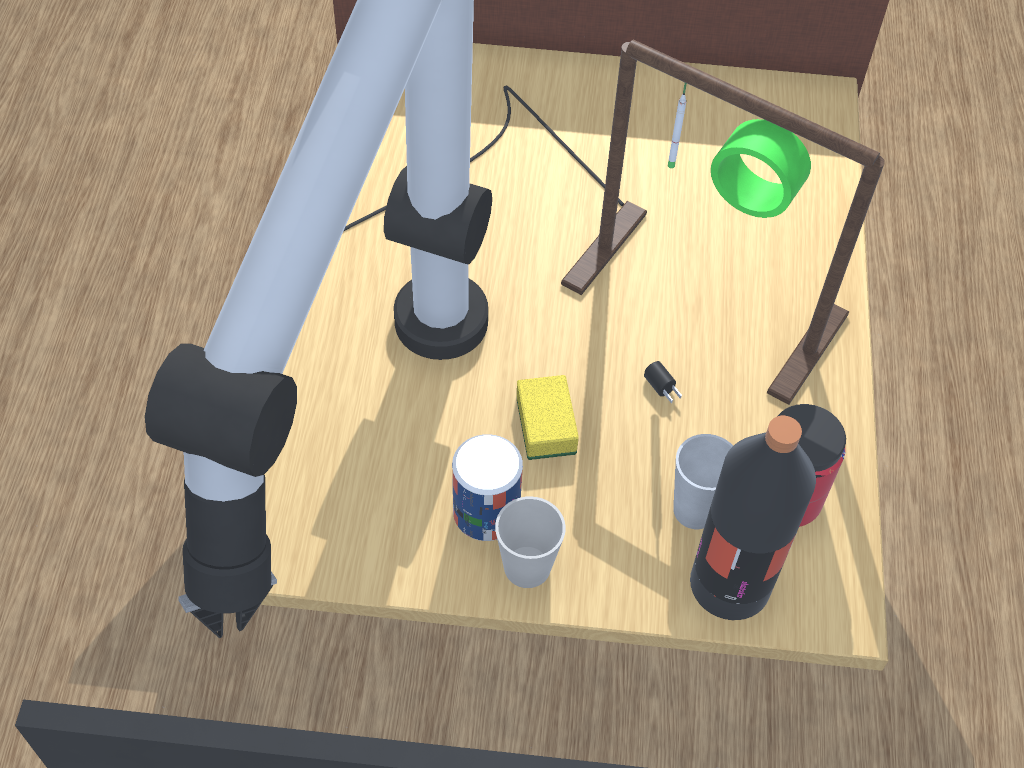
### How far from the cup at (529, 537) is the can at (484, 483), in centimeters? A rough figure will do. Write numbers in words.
Ten centimetres.

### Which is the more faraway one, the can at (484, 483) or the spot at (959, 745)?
The spot at (959, 745).

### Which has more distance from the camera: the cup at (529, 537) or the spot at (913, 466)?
The spot at (913, 466).

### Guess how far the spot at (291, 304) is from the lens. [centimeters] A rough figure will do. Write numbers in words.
One hundred thirteen centimetres.

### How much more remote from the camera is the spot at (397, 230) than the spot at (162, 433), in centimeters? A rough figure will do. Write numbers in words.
Thirty-eight centimetres.

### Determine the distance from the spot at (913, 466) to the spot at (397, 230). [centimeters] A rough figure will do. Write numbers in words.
One hundred thirty-four centimetres.

